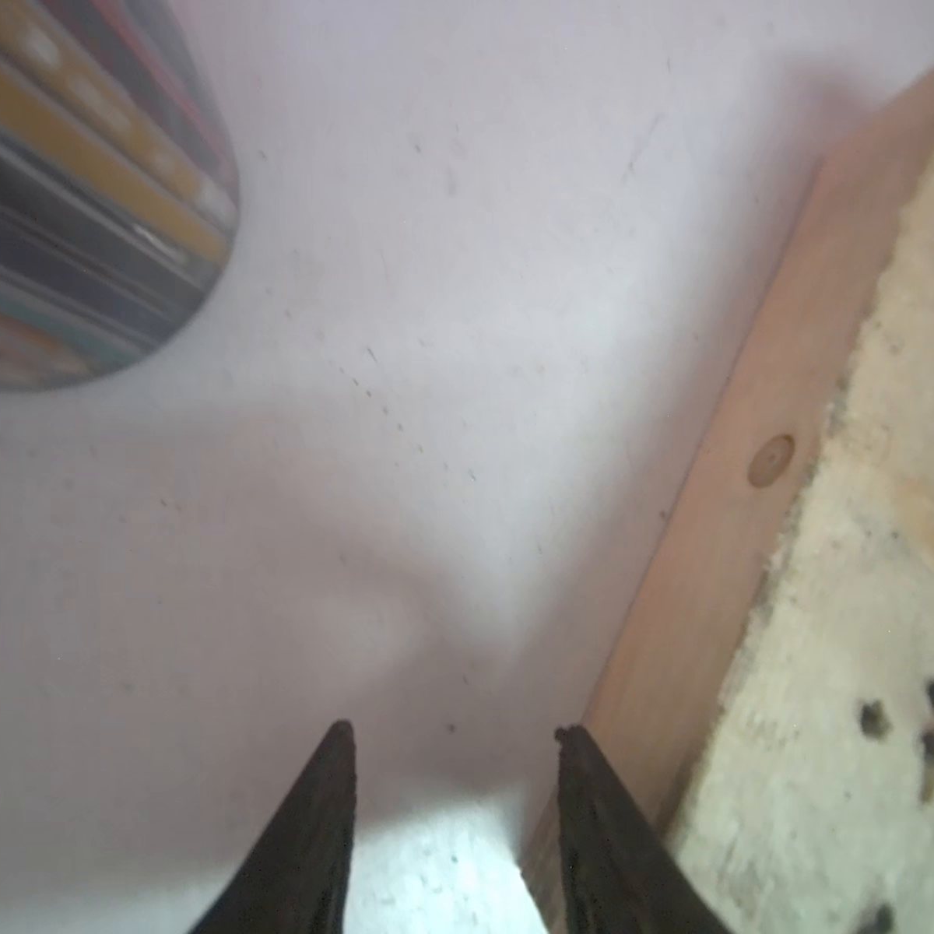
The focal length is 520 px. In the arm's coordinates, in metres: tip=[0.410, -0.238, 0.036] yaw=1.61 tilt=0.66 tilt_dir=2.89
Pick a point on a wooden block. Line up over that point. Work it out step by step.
Wooden block: pixel (908, 523)
Spot straight below the gripper: (430, 715)
Error right in the picture ≈ 0.090 m
Error up in the picture ≈ 0.040 m
Picture right, in the arm's axes = (cos(yaw), sin(yaw)) = (cos(1.61), sin(1.61)) = (-0.039, 0.999)
Picture up, in the arm's axes = (-sin(yaw), cos(yaw)) = (-0.999, -0.039)
Move = error right × picture right + error up × picture up = 0.090 × (-0.039, 0.999) + 0.040 × (-0.999, -0.039) = (-0.043, 0.088) m
Goal = tip + move = (0.410, -0.238) + (-0.043, 0.088) = (0.367, -0.150) m
Length of the move = √((-0.043)² + 0.088²) = 0.098 m
Already lined up (within 0.02 m)? 0.098 ≥ 0.02, so no
